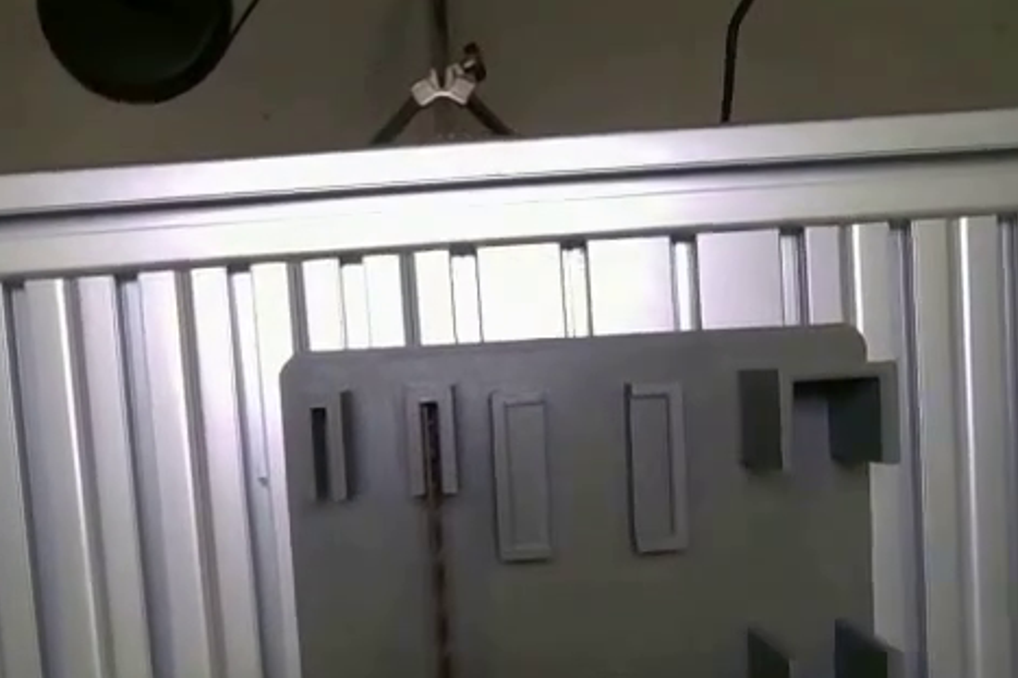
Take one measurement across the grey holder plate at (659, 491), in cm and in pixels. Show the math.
Actual span ≈ 20.5 cm
Opposite edges: (301, 649), (871, 616)
Span in the image = √((871 - 301)² + (649 - 616)²) = 571 px
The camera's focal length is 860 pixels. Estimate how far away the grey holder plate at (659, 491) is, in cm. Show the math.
Depth = focal length × actual span / span in the image = 860 × 20.5 / 571 = 30.9 cm
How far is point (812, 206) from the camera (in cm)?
30.8
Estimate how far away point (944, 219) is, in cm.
31.0
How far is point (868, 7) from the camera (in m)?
1.105
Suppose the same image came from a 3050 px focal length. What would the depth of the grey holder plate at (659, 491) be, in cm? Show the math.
Depth = focal length × actual span / span in the image = 3050 × 20.5 / 571 = 109.5 cm
